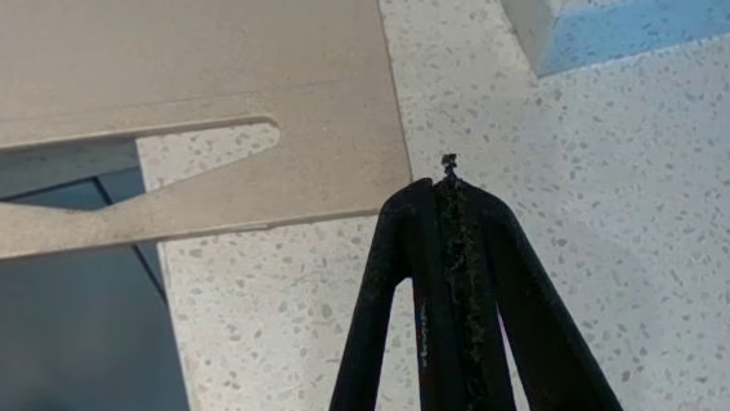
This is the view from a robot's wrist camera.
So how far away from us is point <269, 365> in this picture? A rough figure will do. ~12 inches
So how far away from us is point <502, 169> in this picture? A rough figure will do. ~13 inches
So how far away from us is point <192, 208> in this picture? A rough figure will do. ~13 inches
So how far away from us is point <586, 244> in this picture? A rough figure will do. ~13 inches
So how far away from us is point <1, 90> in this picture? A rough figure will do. ~14 inches
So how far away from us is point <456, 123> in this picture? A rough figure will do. ~14 inches
